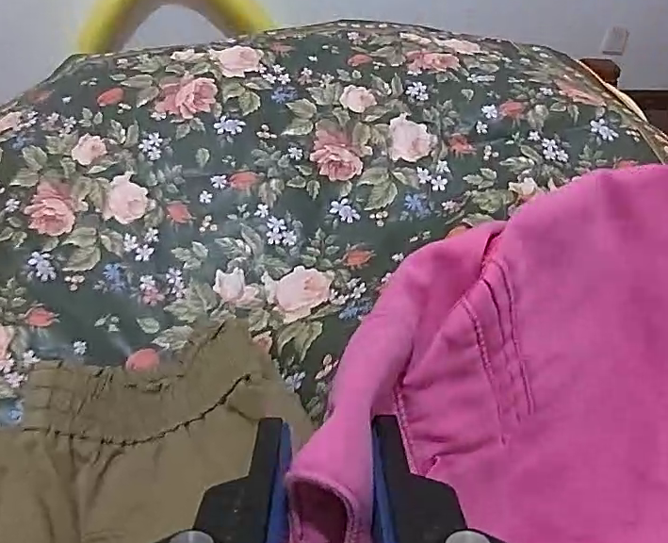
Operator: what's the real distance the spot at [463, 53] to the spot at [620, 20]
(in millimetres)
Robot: 1241 mm
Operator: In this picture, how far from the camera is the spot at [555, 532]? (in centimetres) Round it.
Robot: 14 cm
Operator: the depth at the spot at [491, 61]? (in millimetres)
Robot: 591 mm
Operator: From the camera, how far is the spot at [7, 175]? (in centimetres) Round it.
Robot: 47 cm
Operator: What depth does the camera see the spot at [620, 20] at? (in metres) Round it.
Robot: 1.48 m
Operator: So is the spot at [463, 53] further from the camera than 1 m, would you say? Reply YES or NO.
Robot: NO
